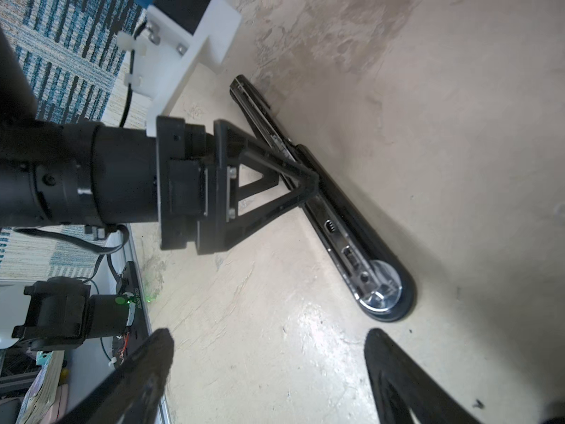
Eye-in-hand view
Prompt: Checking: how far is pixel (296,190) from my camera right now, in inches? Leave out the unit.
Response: 6.4

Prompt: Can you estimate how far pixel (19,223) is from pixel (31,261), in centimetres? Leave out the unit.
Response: 66.9

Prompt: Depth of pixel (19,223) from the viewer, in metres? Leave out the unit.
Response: 0.116

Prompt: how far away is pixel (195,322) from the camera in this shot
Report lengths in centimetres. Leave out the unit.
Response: 28.7

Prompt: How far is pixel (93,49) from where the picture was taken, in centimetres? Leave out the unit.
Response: 43.8

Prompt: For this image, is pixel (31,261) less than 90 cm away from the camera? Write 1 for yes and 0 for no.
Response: 1

